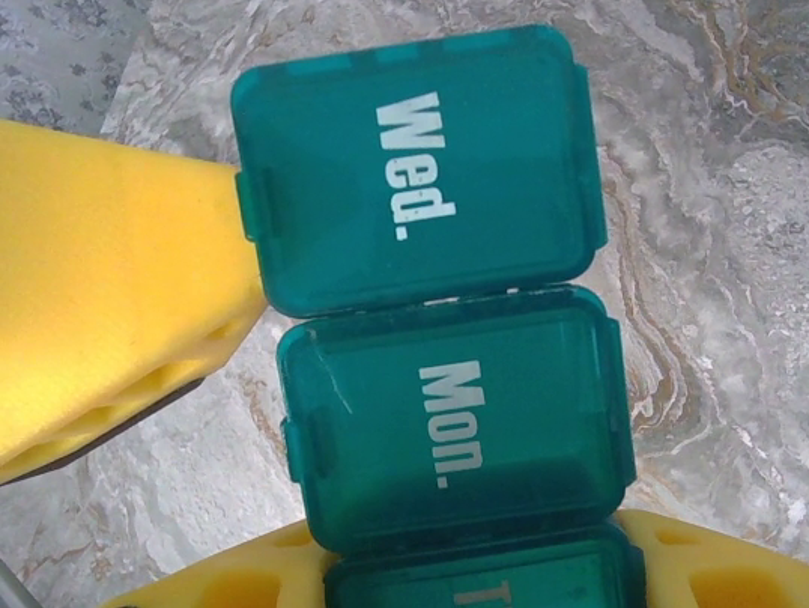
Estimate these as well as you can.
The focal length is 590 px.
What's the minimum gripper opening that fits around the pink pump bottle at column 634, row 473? I don't see the pink pump bottle anywhere in the frame.
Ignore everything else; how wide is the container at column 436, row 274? 1.1 inches.
